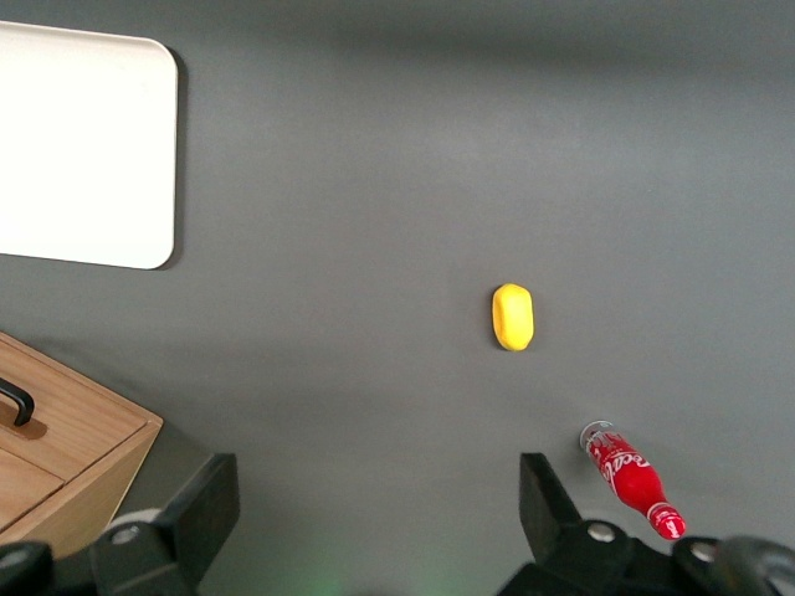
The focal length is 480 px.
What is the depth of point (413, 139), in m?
0.57
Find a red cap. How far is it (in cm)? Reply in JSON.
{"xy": [666, 520], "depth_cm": 45.5}
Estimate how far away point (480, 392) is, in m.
0.62
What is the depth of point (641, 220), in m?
0.58
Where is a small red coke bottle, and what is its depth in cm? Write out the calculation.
Location: (625, 468)
Opposite edges: (617, 496), (650, 465)
Size in pixels = √((650 − 617)² + (496 − 465)²) = 45 px
Real size ≈ 4.9 cm
Depth = focal length × real size ÷ size in pixels = 480 × 4.9 ÷ 45 = 52.3 cm
